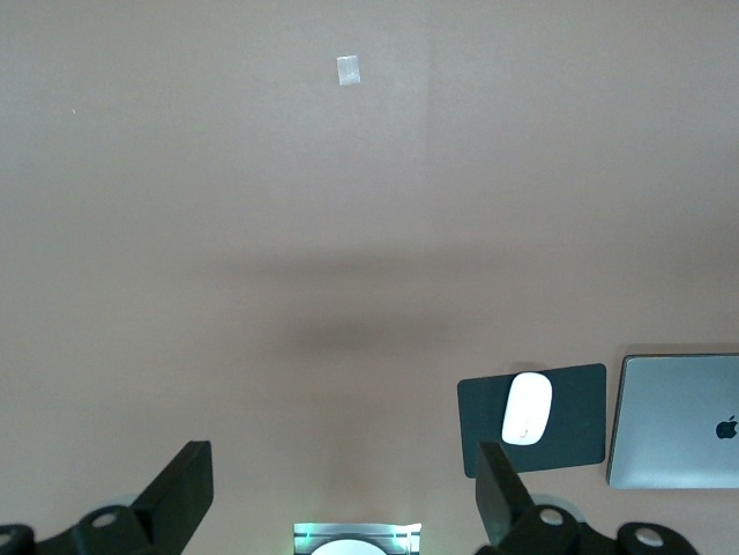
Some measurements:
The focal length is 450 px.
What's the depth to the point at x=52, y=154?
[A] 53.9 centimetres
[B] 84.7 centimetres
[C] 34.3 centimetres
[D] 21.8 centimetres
A

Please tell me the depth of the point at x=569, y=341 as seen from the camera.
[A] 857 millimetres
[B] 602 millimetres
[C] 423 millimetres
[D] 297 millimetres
B

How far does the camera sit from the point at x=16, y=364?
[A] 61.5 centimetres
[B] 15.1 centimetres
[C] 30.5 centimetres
A

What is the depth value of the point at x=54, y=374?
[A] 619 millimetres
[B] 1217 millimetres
A

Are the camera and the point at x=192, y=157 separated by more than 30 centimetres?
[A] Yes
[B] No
A

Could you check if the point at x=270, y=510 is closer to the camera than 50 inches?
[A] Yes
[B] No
A

